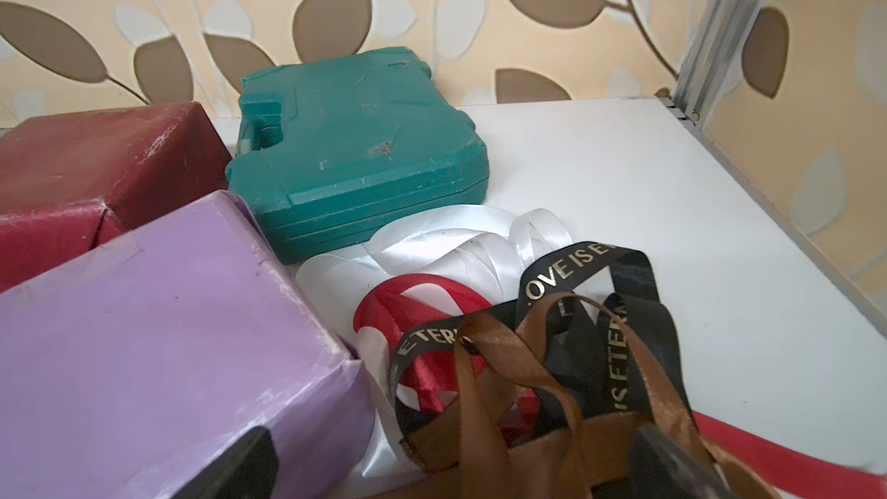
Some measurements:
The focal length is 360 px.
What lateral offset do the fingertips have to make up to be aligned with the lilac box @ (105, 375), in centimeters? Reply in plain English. I need to move sideways to line up with the lilac box @ (105, 375), and the move is 11.8 cm to the left.
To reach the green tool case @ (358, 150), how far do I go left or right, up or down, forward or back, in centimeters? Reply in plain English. Seen from the gripper's frame, the fingertips reach the green tool case @ (358, 150) by moving 6.8 cm to the left, 2.6 cm up and 20.6 cm forward.
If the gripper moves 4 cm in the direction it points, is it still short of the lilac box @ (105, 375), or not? No.
